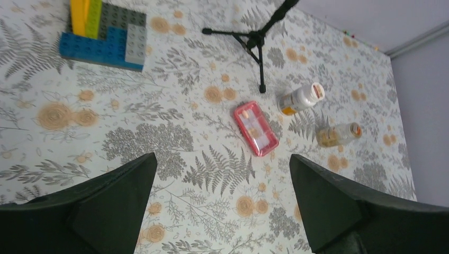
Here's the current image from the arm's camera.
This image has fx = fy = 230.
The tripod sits 414 mm from the gripper's fingertips.
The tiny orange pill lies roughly 352 mm from the fingertips.
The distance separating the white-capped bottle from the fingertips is 390 mm.
